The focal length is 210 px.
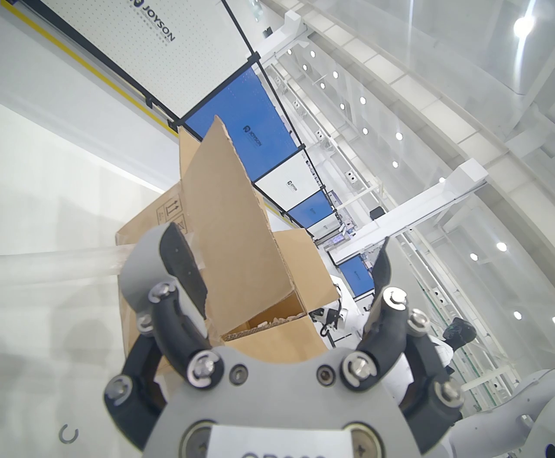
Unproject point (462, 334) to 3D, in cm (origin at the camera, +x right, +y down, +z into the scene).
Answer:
(141.8, 82.8, 153.0)

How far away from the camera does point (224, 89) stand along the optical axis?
209.8 cm

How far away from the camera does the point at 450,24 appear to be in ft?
11.120

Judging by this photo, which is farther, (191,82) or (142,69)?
(191,82)

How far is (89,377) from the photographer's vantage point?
0.220 meters

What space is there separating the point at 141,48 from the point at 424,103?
18.337 feet

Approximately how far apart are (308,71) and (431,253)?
7294mm

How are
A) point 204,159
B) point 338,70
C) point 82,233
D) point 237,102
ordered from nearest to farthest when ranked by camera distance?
point 204,159, point 82,233, point 237,102, point 338,70

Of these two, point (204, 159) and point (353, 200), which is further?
point (353, 200)

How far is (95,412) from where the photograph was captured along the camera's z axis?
0.676 ft

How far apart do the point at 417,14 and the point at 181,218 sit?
6347 mm

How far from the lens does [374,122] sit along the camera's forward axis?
604.6 centimetres

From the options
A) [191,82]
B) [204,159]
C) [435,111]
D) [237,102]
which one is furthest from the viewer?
[435,111]

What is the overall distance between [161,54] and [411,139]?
228.59 inches

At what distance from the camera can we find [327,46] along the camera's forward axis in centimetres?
612.2

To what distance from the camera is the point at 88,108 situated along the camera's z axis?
1282 millimetres

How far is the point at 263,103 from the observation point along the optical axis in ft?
7.770

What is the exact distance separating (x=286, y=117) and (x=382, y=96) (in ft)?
14.854

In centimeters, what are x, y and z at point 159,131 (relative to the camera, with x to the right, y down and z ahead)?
(-115.3, -92.2, 190.2)

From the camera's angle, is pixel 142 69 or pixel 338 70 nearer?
pixel 142 69

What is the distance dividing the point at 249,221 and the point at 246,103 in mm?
2557

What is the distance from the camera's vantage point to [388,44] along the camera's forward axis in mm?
4773

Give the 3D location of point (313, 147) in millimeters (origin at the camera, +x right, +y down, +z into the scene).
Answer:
(1068, -2732, 6880)
